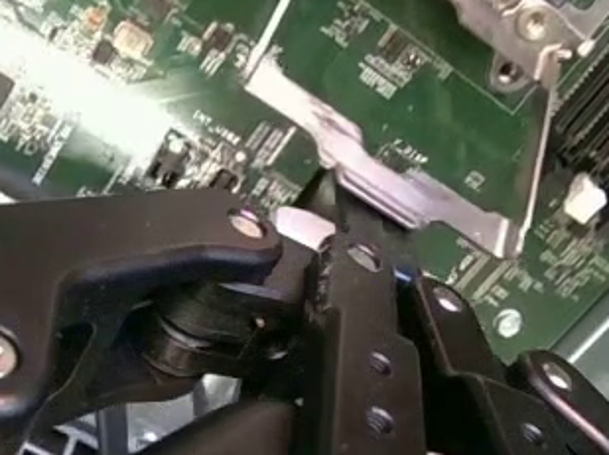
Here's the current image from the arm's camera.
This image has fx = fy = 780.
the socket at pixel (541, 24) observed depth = 17.8 centimetres
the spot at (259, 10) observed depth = 18.1 centimetres
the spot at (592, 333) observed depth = 21.4 centimetres
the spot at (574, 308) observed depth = 21.7 centimetres
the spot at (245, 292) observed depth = 11.6 centimetres
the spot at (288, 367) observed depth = 10.6 centimetres
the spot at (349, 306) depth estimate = 10.8 centimetres
